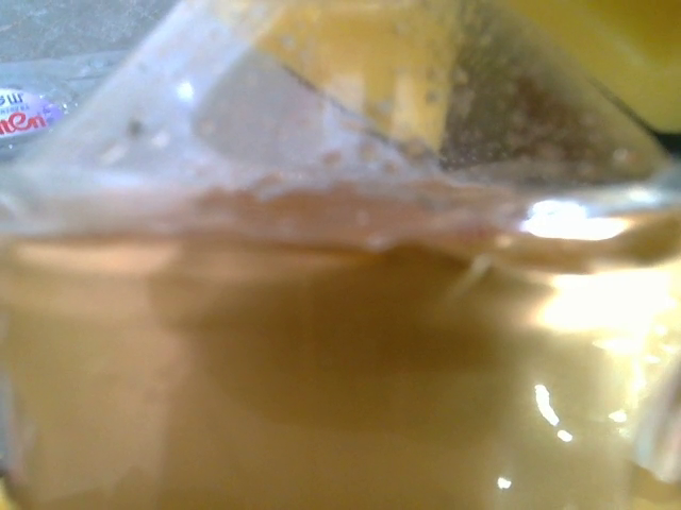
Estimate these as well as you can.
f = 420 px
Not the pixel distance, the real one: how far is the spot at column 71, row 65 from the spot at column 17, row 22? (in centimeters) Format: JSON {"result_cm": 11.9}
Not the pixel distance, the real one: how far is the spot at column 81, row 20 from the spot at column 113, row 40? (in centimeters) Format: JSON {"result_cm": 3.1}
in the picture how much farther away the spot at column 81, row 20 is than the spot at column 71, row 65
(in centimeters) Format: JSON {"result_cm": 8.2}
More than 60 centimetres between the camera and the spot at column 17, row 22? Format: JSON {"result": false}
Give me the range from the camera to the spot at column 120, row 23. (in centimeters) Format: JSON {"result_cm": 36.6}
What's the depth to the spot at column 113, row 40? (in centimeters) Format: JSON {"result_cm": 35.5}
